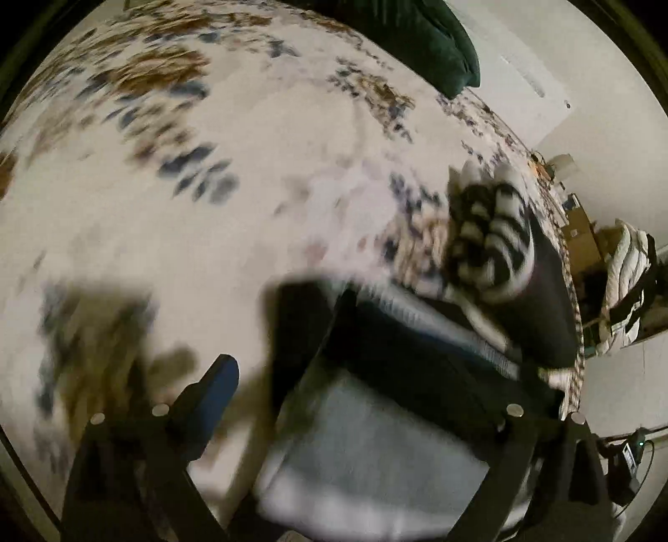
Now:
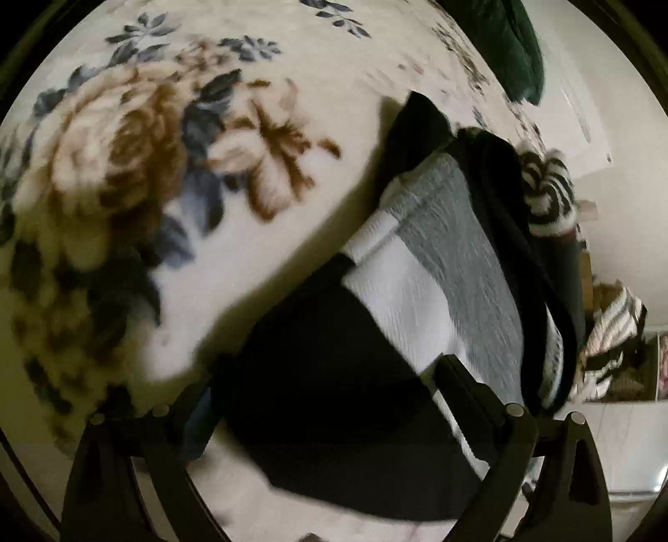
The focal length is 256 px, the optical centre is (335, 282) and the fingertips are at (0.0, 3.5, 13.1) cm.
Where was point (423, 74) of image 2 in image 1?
[312, 195]
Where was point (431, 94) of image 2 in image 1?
[322, 222]
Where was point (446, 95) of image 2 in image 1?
[345, 203]
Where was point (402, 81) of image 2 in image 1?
[283, 237]
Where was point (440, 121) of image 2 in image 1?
[320, 303]
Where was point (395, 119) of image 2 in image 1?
[277, 312]
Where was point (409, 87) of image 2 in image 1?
[292, 239]
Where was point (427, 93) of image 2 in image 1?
[316, 228]
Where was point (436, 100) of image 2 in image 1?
[329, 230]
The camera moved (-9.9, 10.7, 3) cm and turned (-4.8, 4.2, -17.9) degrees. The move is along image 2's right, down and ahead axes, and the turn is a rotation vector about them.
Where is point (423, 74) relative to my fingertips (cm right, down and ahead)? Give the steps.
In image 1: (312, 195)
Lens distortion: too large to triangulate
Depth ≈ 18.3 cm
Right of the camera ≈ 8.9 cm
Down from the camera ≈ -21.0 cm
From the fingertips = (right, down, depth) - fingertips = (8.9, -21.0, 18.3) - (0.0, 3.5, 13.1) = (8.9, -24.5, 5.2) cm
Is that point where the fingertips would close? no
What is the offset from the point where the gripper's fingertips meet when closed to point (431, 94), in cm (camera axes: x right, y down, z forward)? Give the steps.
In image 1: (322, 222)
Lens distortion: too large to triangulate
Depth ≈ 18.2 cm
Right of the camera ≈ 9.1 cm
Down from the camera ≈ -17.8 cm
From the fingertips = (right, down, depth) - fingertips = (9.1, -17.8, 18.2) - (0.0, 3.5, 13.1) = (9.1, -21.3, 5.1) cm
Is that point where the fingertips would close? no
